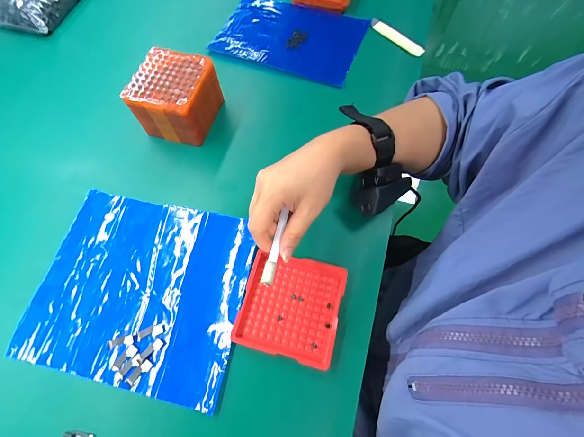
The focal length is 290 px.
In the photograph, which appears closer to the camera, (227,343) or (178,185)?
(227,343)

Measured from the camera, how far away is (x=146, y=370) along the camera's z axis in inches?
11.21

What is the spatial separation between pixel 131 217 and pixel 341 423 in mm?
318

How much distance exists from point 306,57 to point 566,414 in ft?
1.563

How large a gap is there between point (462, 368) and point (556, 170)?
163mm

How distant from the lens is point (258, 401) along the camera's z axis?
273 millimetres

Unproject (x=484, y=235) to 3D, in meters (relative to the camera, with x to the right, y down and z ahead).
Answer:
(0.167, 0.014, 0.251)

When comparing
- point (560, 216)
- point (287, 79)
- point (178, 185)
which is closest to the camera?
point (560, 216)

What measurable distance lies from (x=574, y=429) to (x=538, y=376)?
3.1 centimetres

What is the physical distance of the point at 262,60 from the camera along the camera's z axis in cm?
43.5

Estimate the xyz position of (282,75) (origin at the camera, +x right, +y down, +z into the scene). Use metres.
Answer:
(-0.015, -0.211, 0.422)

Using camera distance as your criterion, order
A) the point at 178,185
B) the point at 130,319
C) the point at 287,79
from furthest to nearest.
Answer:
the point at 287,79 → the point at 178,185 → the point at 130,319

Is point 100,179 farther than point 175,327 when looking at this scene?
Yes

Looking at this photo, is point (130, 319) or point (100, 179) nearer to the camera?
point (130, 319)

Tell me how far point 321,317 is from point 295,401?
0.079 meters

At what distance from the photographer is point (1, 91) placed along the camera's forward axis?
0.454 m

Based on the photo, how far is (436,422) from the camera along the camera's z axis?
0.687 ft

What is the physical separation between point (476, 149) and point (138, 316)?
391mm

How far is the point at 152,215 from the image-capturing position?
1.143 ft

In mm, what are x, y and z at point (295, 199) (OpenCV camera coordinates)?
(3, -17, 255)

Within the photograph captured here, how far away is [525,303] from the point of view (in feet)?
0.675

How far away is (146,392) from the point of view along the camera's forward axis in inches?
10.94

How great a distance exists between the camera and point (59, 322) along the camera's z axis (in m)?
0.307
